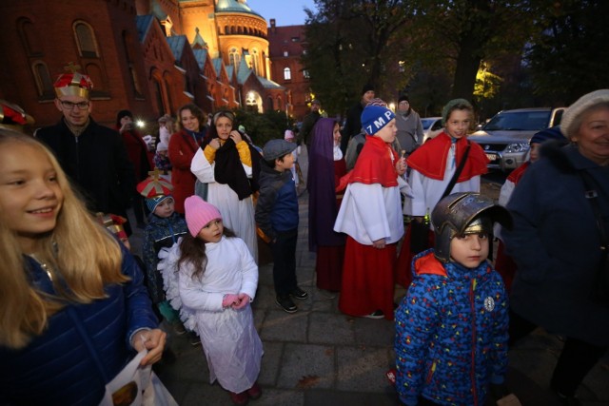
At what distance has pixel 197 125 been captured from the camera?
424 cm

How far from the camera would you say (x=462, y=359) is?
1730mm

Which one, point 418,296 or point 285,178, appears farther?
point 285,178

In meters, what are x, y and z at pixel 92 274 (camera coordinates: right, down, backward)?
(-0.96, 0.32, -1.28)

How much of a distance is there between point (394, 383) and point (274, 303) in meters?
1.76

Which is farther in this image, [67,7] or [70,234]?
[67,7]

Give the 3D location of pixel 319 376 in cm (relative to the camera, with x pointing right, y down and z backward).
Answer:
(13, 155, -253)

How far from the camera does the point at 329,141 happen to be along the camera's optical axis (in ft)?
10.5

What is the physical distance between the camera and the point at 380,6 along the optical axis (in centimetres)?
1216

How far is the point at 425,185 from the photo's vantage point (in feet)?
10.7

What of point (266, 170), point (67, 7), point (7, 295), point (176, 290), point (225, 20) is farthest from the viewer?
point (225, 20)

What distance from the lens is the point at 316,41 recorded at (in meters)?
22.1

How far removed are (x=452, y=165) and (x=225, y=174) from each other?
8.56ft

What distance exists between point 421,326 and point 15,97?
22.5m

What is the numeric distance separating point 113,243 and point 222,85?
3607 cm

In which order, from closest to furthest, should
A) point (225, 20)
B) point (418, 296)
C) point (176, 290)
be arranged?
point (418, 296) < point (176, 290) < point (225, 20)

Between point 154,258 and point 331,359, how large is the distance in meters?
2.06

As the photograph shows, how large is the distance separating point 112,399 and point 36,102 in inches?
832

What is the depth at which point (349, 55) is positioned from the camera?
20203 mm

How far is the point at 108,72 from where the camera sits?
1617 centimetres

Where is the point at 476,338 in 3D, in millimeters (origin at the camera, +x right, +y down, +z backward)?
(1050, 826, -1723)

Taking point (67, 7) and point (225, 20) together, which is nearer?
point (67, 7)

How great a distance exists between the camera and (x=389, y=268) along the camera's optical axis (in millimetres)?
3045
